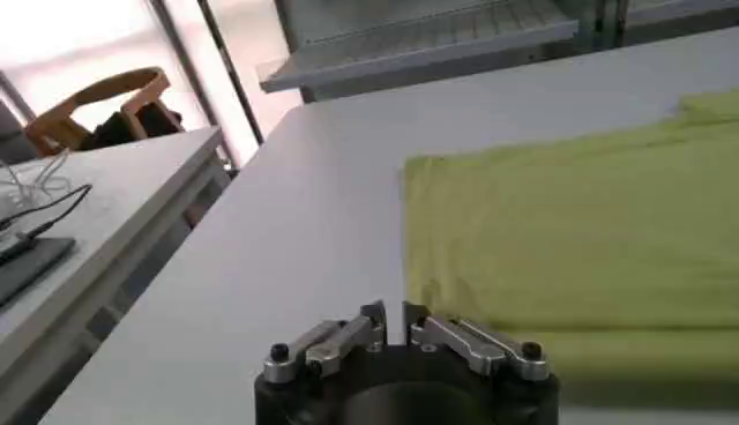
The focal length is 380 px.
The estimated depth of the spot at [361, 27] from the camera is 1174 millimeters.
